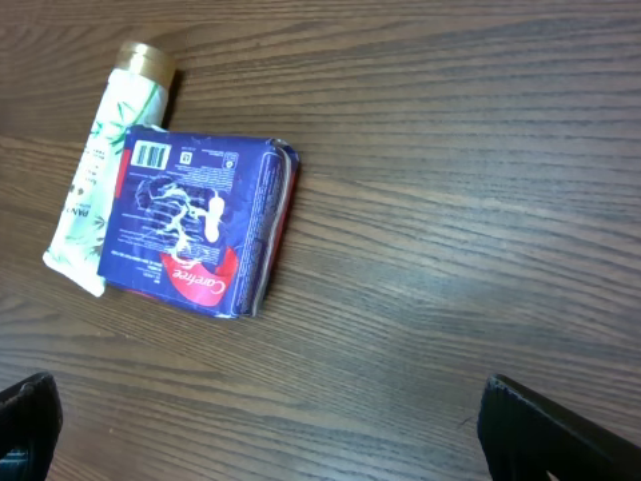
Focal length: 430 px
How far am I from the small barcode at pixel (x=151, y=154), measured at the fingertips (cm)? 25.0
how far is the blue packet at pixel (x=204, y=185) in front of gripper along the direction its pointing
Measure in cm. 20.8
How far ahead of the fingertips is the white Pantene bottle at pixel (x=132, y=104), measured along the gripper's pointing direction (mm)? 285
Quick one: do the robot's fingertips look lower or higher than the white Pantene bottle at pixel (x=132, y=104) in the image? lower
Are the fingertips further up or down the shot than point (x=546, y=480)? up
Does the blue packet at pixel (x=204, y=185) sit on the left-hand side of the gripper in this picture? yep
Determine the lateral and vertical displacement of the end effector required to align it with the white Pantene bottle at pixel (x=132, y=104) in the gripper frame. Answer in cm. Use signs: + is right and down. -10.9, -2.5
